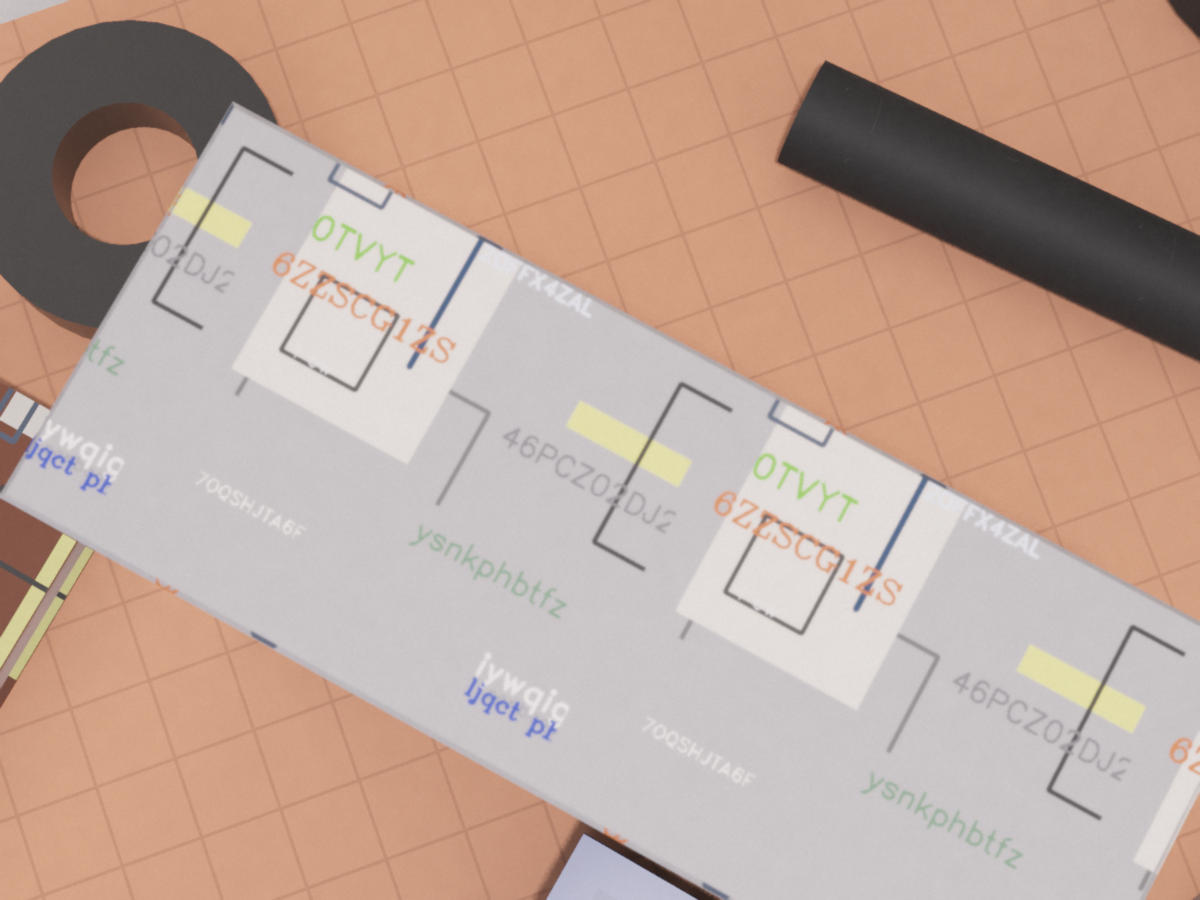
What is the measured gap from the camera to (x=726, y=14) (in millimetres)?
549

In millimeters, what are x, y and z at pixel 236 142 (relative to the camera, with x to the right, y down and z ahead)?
(-50, -42, 327)

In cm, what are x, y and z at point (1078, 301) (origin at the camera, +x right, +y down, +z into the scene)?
(10.5, -3.2, 52.4)

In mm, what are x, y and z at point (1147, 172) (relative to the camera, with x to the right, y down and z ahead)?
(124, -63, 543)

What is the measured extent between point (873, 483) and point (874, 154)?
211 millimetres

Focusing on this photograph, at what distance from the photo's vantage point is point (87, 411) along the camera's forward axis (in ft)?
1.054

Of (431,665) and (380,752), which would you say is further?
(380,752)

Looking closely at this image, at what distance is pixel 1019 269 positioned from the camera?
1.718ft

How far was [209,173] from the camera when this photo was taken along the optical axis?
326 mm

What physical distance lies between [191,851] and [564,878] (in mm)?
90

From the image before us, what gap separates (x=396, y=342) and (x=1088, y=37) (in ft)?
0.906

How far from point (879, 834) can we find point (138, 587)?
25.7 centimetres

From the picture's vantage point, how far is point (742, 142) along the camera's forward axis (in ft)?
1.785

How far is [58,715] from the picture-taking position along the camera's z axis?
52.4cm

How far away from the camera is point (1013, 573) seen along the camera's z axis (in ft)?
1.044

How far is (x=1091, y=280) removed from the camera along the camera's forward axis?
20.36 inches

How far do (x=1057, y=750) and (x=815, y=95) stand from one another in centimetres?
23.6

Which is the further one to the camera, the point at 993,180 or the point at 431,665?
the point at 993,180

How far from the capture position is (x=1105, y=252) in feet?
1.687

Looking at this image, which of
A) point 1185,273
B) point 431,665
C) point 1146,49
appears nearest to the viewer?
point 431,665

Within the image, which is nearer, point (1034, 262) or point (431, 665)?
point (431, 665)

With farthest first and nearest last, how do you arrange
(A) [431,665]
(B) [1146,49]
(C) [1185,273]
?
(B) [1146,49], (C) [1185,273], (A) [431,665]

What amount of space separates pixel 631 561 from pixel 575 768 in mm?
28
